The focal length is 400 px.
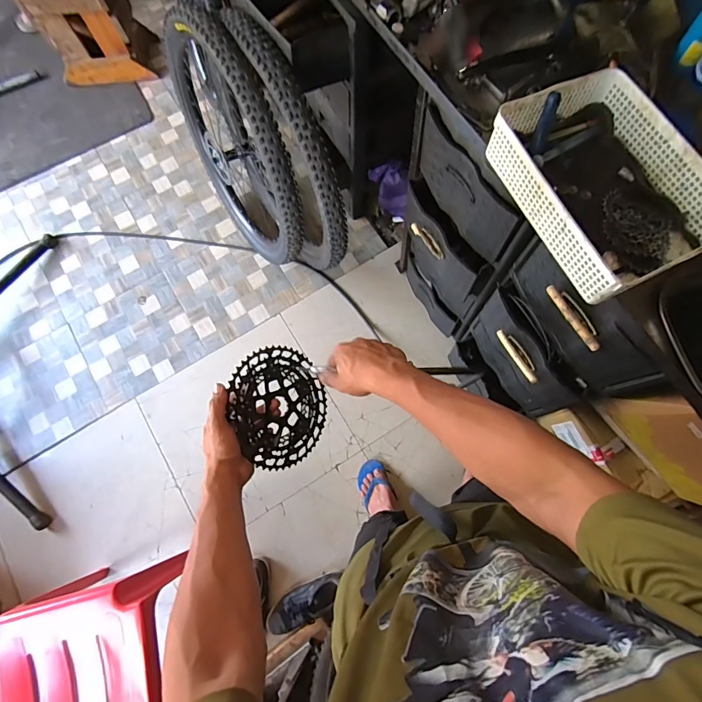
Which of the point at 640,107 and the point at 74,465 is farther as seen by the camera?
the point at 74,465

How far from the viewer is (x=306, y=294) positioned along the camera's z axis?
1560mm

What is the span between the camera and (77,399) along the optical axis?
1.520m

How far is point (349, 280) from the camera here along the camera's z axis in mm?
1574

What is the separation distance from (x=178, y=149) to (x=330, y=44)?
1042 millimetres

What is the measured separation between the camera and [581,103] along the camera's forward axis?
65.6 cm

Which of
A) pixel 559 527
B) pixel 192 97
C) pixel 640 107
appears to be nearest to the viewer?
pixel 559 527

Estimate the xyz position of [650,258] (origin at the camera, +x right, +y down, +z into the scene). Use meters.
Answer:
(0.461, -0.141, 0.588)

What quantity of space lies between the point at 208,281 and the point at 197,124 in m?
0.541

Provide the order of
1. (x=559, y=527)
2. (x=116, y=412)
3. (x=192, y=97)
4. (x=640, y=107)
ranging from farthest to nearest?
1. (x=116, y=412)
2. (x=192, y=97)
3. (x=640, y=107)
4. (x=559, y=527)

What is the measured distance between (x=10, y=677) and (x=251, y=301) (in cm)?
117.1

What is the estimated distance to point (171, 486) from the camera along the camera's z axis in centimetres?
143.4

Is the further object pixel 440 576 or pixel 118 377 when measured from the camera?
pixel 118 377

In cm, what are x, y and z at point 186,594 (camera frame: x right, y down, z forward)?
(-15.8, 23.6, 40.0)

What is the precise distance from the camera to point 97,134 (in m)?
1.807

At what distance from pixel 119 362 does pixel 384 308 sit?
39.67 inches

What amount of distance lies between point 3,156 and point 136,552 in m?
1.722

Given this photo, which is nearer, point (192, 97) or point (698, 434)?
point (698, 434)

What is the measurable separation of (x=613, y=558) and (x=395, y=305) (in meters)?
1.315

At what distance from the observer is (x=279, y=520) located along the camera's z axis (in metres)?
1.375

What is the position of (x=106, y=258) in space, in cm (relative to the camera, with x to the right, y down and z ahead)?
(-95.1, -36.2, 164.1)

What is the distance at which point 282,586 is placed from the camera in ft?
4.283

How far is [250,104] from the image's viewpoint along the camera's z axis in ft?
3.175
